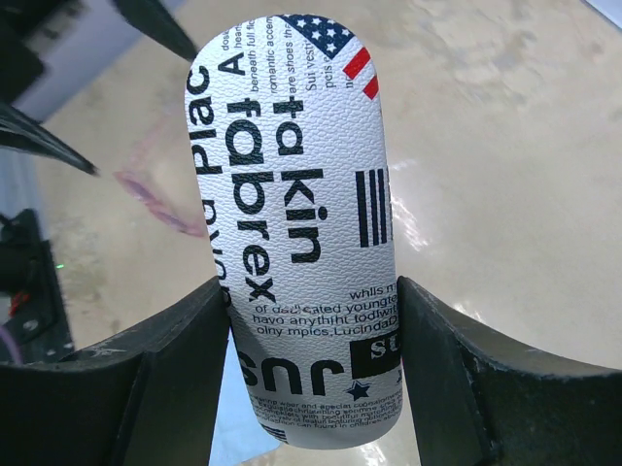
Which has the lower depth value, pixel x=151, y=46 or the flag-print case seen at x=301, y=223? Write "none" for anything that's not in the picture. Answer: the flag-print case seen at x=301, y=223
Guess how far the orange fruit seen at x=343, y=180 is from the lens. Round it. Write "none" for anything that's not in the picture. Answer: none
distance from camera to pixel x=523, y=55? Round it. Answer: 0.38 m
What's the camera's distance to pixel x=592, y=406? Round it. Answer: 0.05 m
